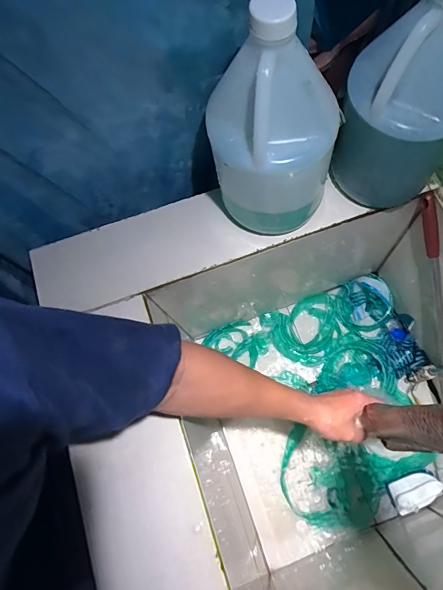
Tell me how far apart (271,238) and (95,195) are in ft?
0.971

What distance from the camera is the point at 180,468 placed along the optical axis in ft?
1.631

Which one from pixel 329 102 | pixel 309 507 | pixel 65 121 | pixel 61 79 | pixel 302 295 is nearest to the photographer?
pixel 329 102

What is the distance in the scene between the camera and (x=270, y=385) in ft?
1.598

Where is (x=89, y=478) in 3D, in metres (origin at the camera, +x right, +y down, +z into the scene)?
(-0.158, 0.230, 0.513)

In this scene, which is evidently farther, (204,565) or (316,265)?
(316,265)

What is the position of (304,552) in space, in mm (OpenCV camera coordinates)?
(170, 507, 758)

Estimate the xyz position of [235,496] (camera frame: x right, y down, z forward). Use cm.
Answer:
(3.7, 41.7, 81.2)

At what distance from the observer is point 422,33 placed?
0.332m

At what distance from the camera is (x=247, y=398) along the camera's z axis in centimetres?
46.2

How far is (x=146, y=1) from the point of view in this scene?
0.381m

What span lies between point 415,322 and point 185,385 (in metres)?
0.589

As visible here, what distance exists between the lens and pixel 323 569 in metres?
0.739

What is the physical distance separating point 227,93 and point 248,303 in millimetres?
570

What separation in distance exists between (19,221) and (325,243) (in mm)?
586

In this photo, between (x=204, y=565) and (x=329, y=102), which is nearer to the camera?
(x=329, y=102)

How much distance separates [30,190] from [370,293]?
681 mm

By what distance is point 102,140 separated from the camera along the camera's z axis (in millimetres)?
544

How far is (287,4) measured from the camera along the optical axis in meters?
0.302

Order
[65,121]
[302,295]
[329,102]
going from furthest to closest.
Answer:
[302,295] > [65,121] > [329,102]

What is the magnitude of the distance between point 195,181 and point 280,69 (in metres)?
0.326

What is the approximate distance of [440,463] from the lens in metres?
0.724
